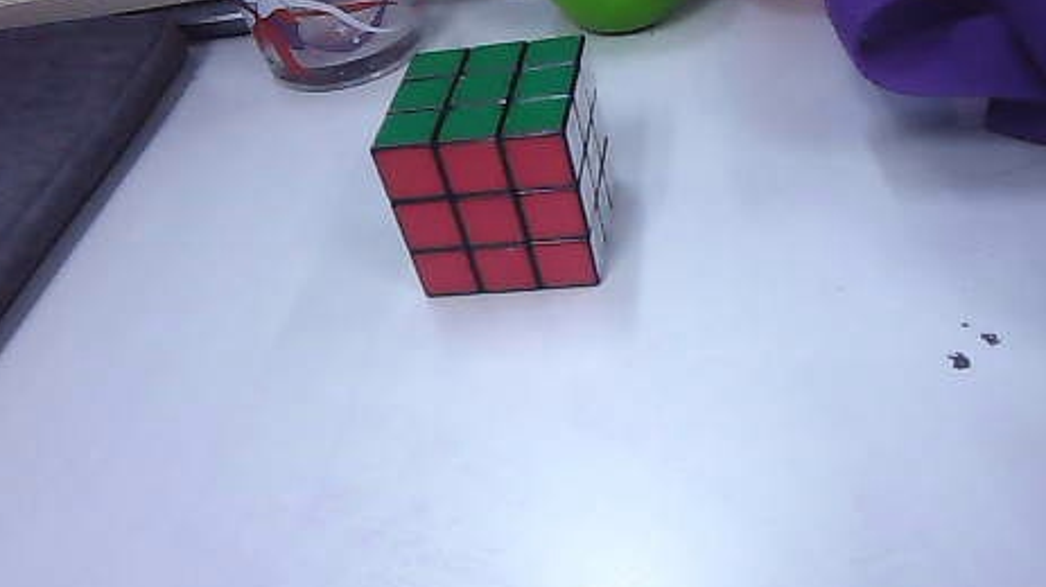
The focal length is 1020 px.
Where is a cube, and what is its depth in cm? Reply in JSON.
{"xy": [491, 147], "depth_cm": 28.8}
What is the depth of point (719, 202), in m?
0.34
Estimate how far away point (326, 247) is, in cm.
35.7
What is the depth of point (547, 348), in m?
0.30
